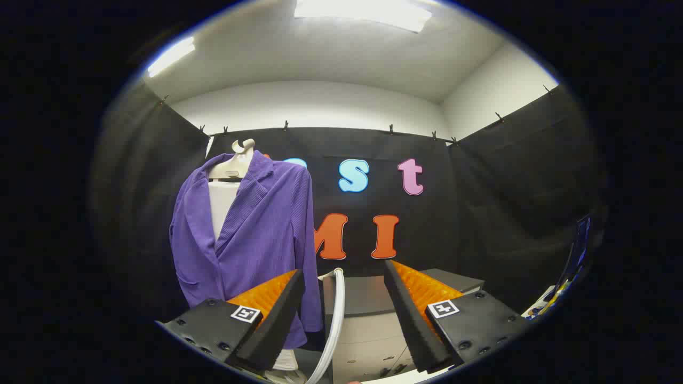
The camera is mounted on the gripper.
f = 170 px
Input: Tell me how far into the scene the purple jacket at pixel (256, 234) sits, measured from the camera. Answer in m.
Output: About 0.353 m.
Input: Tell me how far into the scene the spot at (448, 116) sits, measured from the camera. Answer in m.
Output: About 1.987 m.
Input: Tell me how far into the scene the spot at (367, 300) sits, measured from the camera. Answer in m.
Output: About 0.438 m.
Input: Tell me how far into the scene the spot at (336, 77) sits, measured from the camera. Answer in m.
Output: About 1.970 m.
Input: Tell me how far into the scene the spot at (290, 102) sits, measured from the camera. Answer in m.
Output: About 1.910 m.
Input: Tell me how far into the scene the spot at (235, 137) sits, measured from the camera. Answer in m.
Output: About 1.162 m.
